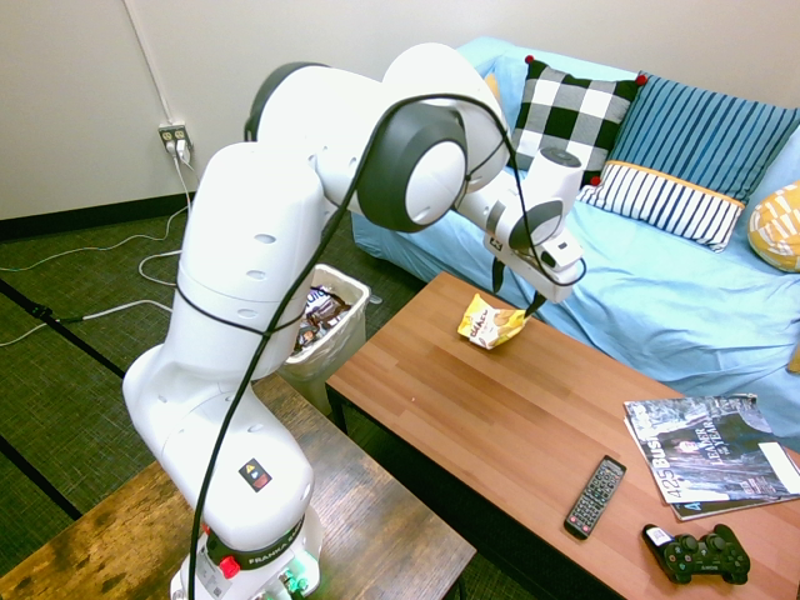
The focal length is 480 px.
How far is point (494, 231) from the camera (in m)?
0.748
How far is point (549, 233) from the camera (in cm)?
75.7
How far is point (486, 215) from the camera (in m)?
0.745
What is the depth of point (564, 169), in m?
0.725
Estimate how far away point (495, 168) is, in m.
0.543
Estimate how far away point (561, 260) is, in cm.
81.2
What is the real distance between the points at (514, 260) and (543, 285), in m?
0.075
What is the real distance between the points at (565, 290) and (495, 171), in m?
0.376
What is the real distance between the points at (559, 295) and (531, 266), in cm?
7.3
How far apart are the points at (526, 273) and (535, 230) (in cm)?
18.7
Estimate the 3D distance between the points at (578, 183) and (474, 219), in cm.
16.8
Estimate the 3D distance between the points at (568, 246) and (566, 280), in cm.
5.8
